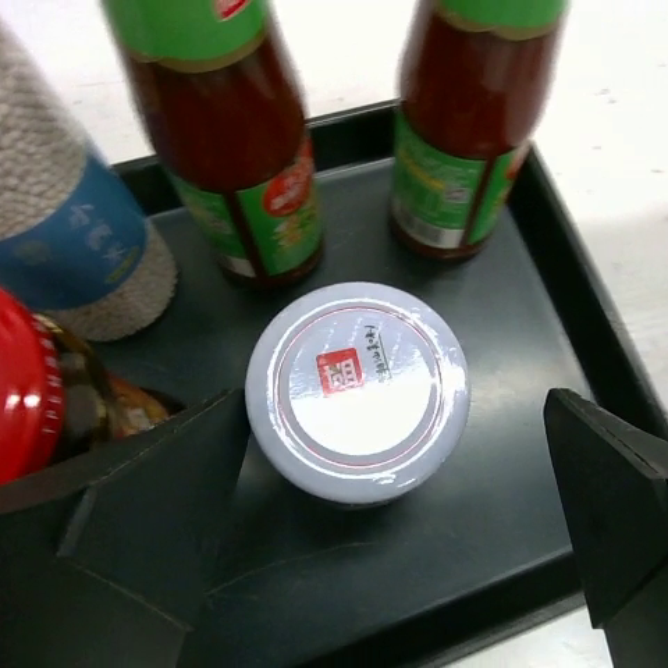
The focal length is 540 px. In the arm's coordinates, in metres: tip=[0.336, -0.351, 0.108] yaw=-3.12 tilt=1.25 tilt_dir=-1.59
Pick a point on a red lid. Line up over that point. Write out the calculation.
Red lid: pixel (20, 379)
Spot straight below the gripper: (395, 402)
Offset right in the image: about -0.075 m
Offset up in the image: about -0.007 m (measured parallel to the ground, though from here the point appears above the landing spot)
Image right, in the arm's axes = (cos(yaw), sin(yaw)) = (cos(-3.12), sin(-3.12)) = (-1.000, -0.022)
Image up, in the arm's axes = (-sin(yaw), cos(yaw)) = (0.022, -1.000)
Move = offset right * image right + offset up * image up = -0.075 * (-1.000, -0.022) + (-0.007) * (0.022, -1.000) = (0.075, 0.009) m
Target = tip + move = (0.336, -0.351) + (0.075, 0.009) = (0.411, -0.342) m
Length of the move = sqrt(0.075^2 + 0.009^2) = 0.076 m
Lined up before moving (within 0.02 m)? 0.076 >= 0.02, so no
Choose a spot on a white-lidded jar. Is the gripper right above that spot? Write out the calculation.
White-lidded jar: pixel (359, 379)
Spot straight below the gripper: (395, 402)
Offset right in the image: about -0.010 m
Offset up in the image: about 0.003 m
Image right, in the arm's axes = (cos(yaw), sin(yaw)) = (cos(-3.12), sin(-3.12)) = (-1.000, -0.022)
Image up, in the arm's axes = (-sin(yaw), cos(yaw)) = (0.022, -1.000)
Move = offset right * image right + offset up * image up = -0.010 * (-1.000, -0.022) + 0.003 * (0.022, -1.000) = (0.010, -0.003) m
Target = tip + move = (0.336, -0.351) + (0.010, -0.003) = (0.346, -0.354) m
Length of the move = sqrt(0.010^2 + (-0.003)^2) = 0.010 m
Lined up (within 0.02 m)? 0.010 < 0.02, so yes
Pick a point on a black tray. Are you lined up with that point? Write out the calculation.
Black tray: pixel (425, 578)
Spot straight below the gripper: (395, 402)
Offset right in the image: about 0.020 m
Offset up in the image: about -0.048 m
Image right, in the arm's axes = (cos(yaw), sin(yaw)) = (cos(-3.12), sin(-3.12)) = (-1.000, -0.022)
Image up, in the arm's axes = (-sin(yaw), cos(yaw)) = (0.022, -1.000)
Move = offset right * image right + offset up * image up = 0.020 * (-1.000, -0.022) + (-0.048) * (0.022, -1.000) = (-0.021, 0.048) m
Target = tip + move = (0.336, -0.351) + (-0.021, 0.048) = (0.315, -0.303) m
Length of the move = sqrt((-0.021)^2 + 0.048^2) = 0.052 m
Lined up (within 0.02 m)? 0.052 >= 0.02, so no
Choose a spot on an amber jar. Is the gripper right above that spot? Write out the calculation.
Amber jar: pixel (50, 404)
Spot straight below the gripper: (395, 402)
Offset right in the image: about -0.070 m
Offset up in the image: about -0.011 m
Image right, in the arm's axes = (cos(yaw), sin(yaw)) = (cos(-3.12), sin(-3.12)) = (-1.000, -0.022)
Image up, in the arm's axes = (-sin(yaw), cos(yaw)) = (0.022, -1.000)
Move = offset right * image right + offset up * image up = -0.070 * (-1.000, -0.022) + (-0.011) * (0.022, -1.000) = (0.070, 0.013) m
Target = tip + move = (0.336, -0.351) + (0.070, 0.013) = (0.406, -0.338) m
Length of the move = sqrt(0.070^2 + 0.013^2) = 0.071 m
Lined up (within 0.02 m)? 0.071 >= 0.02, so no
